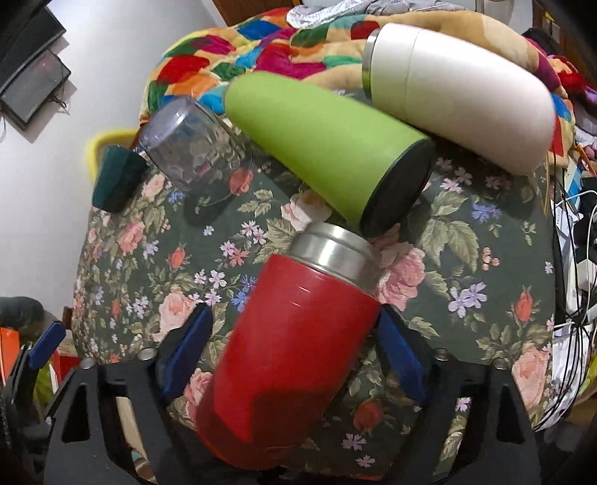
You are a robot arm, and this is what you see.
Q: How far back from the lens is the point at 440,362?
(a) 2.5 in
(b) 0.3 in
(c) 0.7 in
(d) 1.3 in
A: a
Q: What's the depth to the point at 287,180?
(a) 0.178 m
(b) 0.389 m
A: a
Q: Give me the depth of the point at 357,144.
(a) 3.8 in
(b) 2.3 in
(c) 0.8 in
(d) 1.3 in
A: a
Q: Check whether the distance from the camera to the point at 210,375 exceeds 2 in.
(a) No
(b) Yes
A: b
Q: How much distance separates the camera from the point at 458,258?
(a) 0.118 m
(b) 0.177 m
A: a
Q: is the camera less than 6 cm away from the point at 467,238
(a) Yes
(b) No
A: b
